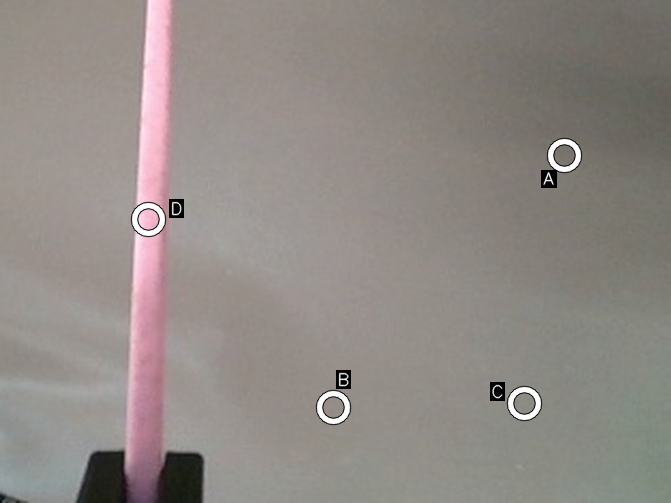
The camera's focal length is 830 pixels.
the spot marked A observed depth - 16 inches
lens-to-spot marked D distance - 7 inches
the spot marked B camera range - 22 inches
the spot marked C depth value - 21 inches
